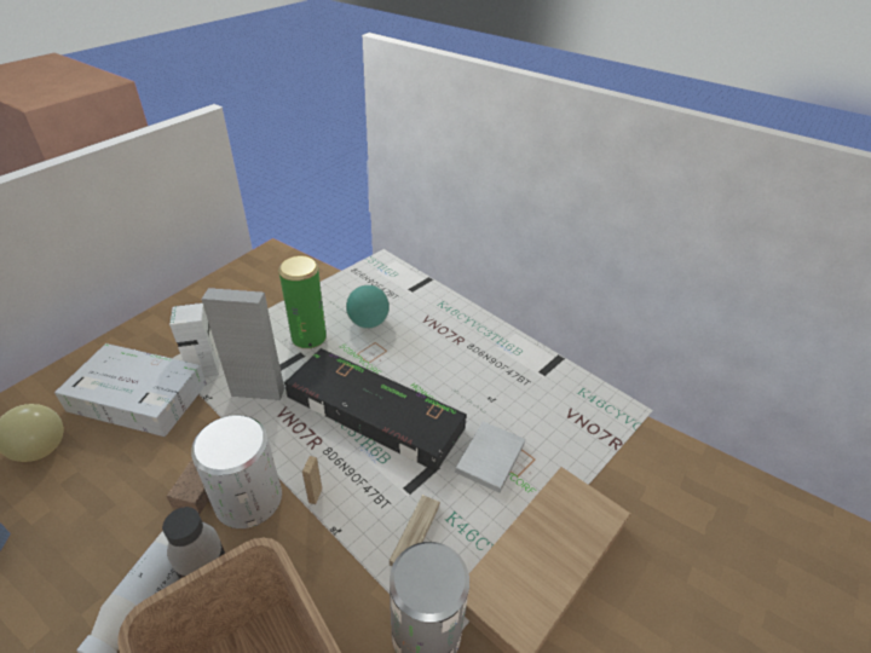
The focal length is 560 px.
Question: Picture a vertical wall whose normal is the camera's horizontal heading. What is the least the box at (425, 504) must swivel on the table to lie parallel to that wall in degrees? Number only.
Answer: 67

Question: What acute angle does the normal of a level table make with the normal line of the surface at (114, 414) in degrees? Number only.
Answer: 89

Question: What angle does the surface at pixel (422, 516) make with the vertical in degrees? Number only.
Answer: 89

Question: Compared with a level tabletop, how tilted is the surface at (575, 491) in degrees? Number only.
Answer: 0

